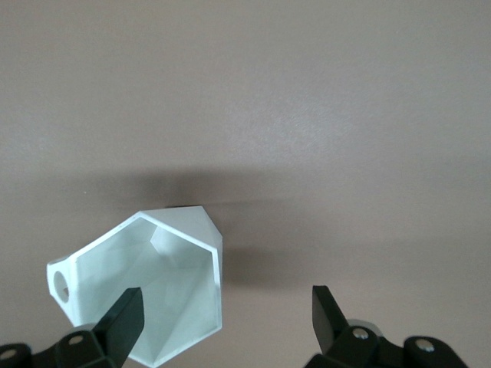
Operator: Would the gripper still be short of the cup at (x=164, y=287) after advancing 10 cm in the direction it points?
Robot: No
